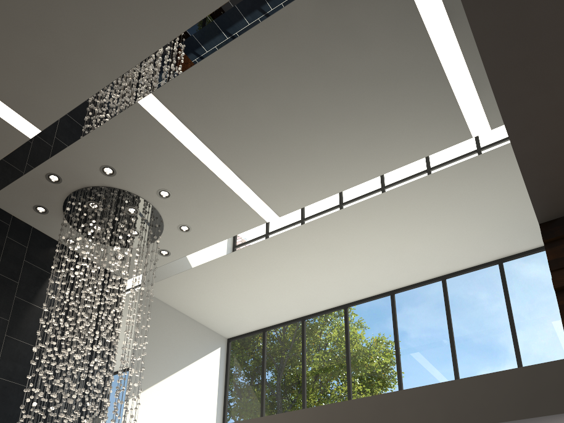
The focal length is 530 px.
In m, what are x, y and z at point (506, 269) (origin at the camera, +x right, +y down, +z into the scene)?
(3.35, 0.84, 7.92)

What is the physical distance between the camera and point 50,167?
6692mm

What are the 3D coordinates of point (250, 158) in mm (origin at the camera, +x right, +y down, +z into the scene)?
(-361, -582, 6538)

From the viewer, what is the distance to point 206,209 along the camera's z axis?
725cm

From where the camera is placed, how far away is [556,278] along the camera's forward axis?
2113mm

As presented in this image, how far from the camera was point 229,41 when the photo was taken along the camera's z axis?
5.41 m

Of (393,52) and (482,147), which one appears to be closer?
(393,52)

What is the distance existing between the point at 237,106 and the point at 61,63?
1.71 metres

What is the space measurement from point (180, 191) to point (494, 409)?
14.8 ft

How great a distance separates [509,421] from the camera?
4.55 meters

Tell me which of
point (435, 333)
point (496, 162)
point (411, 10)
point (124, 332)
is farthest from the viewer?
point (435, 333)

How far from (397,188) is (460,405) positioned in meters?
2.94

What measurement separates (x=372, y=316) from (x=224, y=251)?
274 centimetres

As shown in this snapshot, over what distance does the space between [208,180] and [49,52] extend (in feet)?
6.92

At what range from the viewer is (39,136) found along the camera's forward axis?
6.33m

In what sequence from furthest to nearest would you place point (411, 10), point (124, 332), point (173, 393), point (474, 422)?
point (173, 393)
point (124, 332)
point (411, 10)
point (474, 422)

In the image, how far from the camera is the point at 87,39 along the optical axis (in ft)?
17.8

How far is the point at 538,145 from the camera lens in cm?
197

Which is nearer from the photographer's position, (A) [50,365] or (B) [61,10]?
(B) [61,10]

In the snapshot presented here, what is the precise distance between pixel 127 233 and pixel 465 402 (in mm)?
4884

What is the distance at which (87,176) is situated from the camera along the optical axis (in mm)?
6806

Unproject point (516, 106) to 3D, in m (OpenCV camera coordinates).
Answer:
(0.76, -0.32, 1.85)

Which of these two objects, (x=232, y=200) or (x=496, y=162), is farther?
(x=232, y=200)
